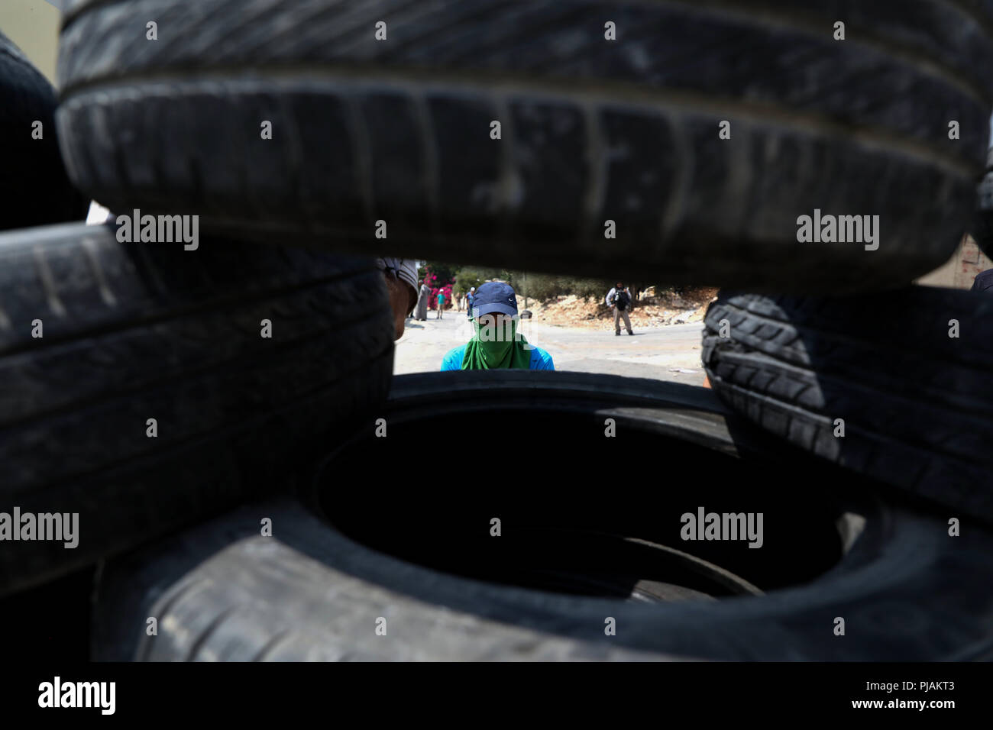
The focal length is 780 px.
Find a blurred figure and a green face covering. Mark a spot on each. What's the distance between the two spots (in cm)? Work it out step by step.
Blurred figure: at (496, 336), depth ≈ 326.9 cm
Green face covering: at (496, 349), depth ≈ 326.6 cm
Difference in the image plane ≈ 5.4 cm
Depth difference = 326.9 − 326.6 = 0.3 cm
Distance = √(difference in the image plane² + depth difference²) = √(5.4² + 0.3²) = 5.4 cm
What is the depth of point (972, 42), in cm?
127.7
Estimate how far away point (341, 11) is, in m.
1.18
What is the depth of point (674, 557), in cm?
201.0
